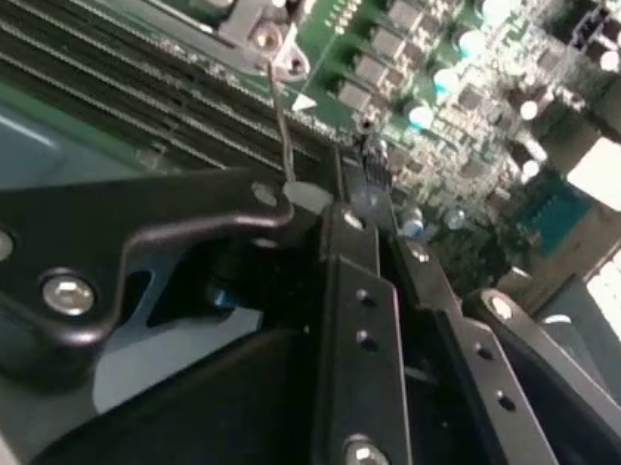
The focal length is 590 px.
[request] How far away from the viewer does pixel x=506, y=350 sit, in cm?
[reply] 10.9
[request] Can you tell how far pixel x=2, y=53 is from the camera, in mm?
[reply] 195
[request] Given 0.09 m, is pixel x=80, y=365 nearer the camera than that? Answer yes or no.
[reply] Yes
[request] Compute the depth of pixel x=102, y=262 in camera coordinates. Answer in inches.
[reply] 3.1
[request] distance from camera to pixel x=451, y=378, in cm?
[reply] 8.8
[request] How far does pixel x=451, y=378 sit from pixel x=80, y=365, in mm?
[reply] 52
